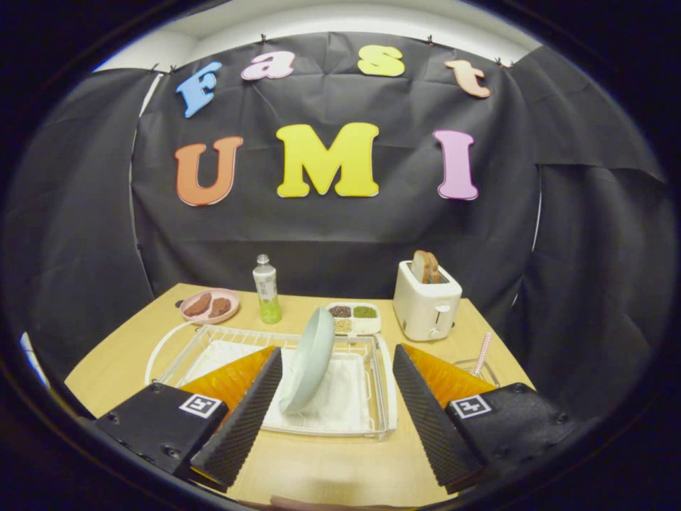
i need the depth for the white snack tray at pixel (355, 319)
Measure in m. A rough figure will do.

Around 0.63 m

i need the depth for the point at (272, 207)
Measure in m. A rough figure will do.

Around 0.77 m

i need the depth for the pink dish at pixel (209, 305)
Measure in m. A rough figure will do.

Around 0.64 m

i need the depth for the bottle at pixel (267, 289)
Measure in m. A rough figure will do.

Around 0.58 m

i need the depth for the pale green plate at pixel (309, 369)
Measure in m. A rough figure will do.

Around 0.23 m

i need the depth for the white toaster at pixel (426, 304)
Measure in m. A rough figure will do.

Around 0.49 m

